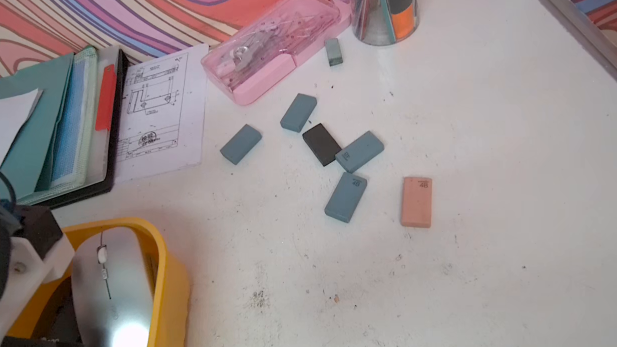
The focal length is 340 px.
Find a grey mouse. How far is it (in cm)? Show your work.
Pixel: (110, 269)
Opposite edges: (74, 309), (152, 296)
Size in the image = √((152 - 74)² + (309 - 296)²) = 79 px
Physical size ≈ 6.6 cm
Distance from the camera = focal length × physical size / size in the image = 340 × 6.6 / 79 = 28.4 cm
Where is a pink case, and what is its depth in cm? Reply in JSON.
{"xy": [270, 46], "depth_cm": 44.9}
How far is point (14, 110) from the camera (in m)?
0.446
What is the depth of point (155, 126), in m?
0.441
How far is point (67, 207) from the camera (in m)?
0.404
